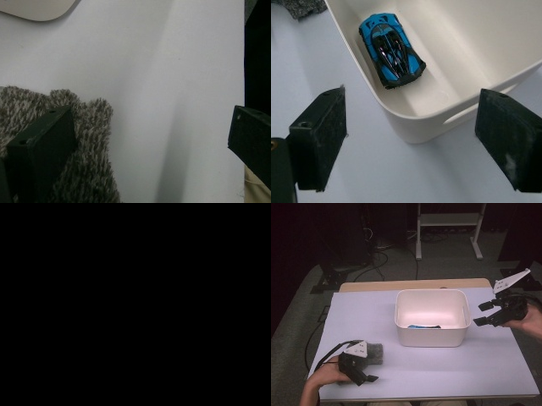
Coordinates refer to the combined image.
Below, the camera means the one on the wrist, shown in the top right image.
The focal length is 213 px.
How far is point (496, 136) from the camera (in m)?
0.085
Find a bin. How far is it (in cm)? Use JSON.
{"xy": [526, 42], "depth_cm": 25.3}
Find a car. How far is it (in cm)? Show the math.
Location: (392, 49)
Endpoints: (373, 60), (407, 39)
Size in pixels = √((407 - 373)² + (60 - 39)²) = 40 px
Actual size ≈ 6.3 cm
Distance from the camera = focal length × actual size / size in pixels = 213 × 6.3 / 40 = 33.5 cm
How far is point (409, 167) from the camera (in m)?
0.283
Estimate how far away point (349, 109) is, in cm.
32.5
